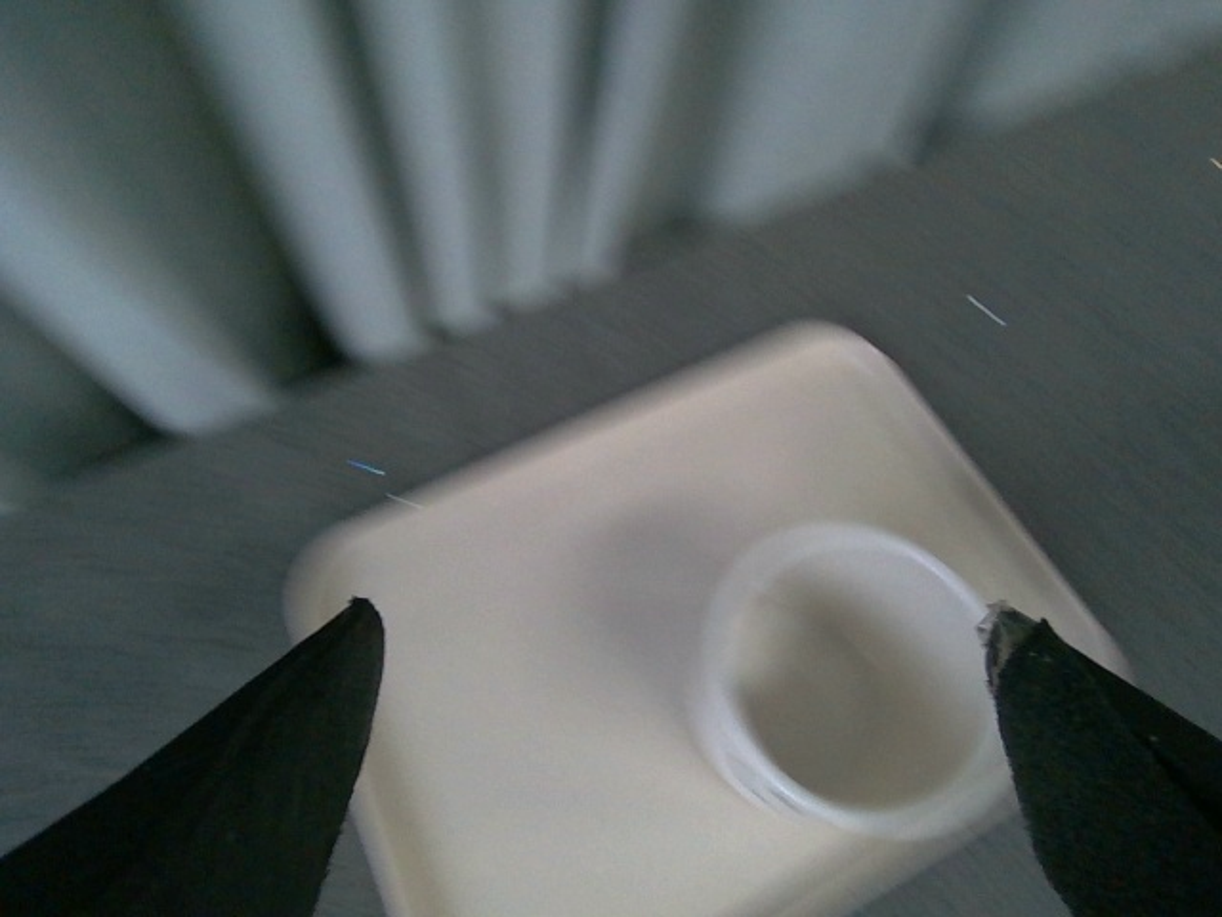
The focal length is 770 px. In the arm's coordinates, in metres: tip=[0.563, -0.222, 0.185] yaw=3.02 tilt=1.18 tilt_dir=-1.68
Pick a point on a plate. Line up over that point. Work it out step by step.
Plate: at (537, 669)
Spot straight below the gripper: (639, 902)
Error right in the image ≈ -0.044 m
Error up in the image ≈ 0.090 m
Image right, in the arm's axes = (cos(yaw), sin(yaw)) = (cos(3.02), sin(3.02)) = (-0.993, 0.121)
Image up, in the arm's axes = (-sin(yaw), cos(yaw)) = (-0.121, -0.993)
Move = error right × image right + error up × image up = -0.044 × (-0.993, 0.121) + 0.090 × (-0.121, -0.993) = (0.033, -0.095) m
New position = tip + move = (0.563, -0.222) + (0.033, -0.095) = (0.596, -0.317) m
Distance to move = √(0.033² + (-0.095)²) = 0.101 m
Lined up before moving (within 0.02 m)? 0.101 ≥ 0.02, so no
